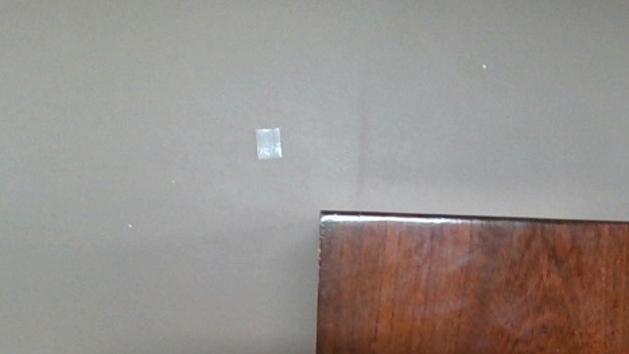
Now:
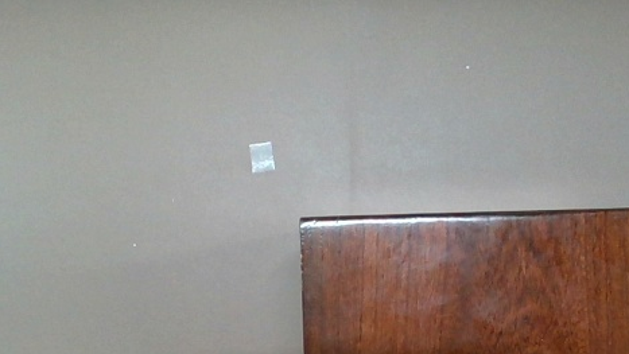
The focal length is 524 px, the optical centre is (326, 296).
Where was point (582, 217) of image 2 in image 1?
[606, 228]
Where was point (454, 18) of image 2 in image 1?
[474, 15]
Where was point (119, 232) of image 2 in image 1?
[114, 211]
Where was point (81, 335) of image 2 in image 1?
[68, 317]
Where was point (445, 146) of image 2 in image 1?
[456, 145]
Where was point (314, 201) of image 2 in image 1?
[320, 192]
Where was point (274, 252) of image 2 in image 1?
[275, 242]
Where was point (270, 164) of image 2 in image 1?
[276, 152]
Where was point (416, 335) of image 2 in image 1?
[432, 339]
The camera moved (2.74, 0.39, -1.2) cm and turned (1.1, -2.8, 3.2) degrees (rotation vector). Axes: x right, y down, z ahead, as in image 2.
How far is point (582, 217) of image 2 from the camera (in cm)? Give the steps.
Same point in image 1: (606, 228)
Lens distortion: small
With the camera's turn undone = (606, 228) rotated by (-1.1, 2.8, -3.2) degrees = (635, 220)
Disparity in x = 635 - 582 = 53 px
Pixels from centre = 635 - 326 = 309 px
Depth = (focal length × move right - pixels from centre × move ahead) / disparity = (524 × 2.74 - 309 × (-1.2)) / 53 = (1435.76 - (-370.8)) / 53 = 1806.56 / 53 = 34.1 cm
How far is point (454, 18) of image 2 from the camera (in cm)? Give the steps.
Same point in image 1: (474, 15)
Lens distortion: small
With the camera's turn undone = (474, 15) rotated by (-1.1, 2.8, -3.2) degrees = (485, 15)
Disparity in x = 485 - 454 = 31 px
Pixels from centre = 485 - 326 = 159 px
Depth = (focal length × move right - pixels from centre × move ahead) / disparity = (524 × 2.74 - 159 × (-1.2)) / 31 = (1435.76 - (-190.8)) / 31 = 1626.56 / 31 = 52.5 cm
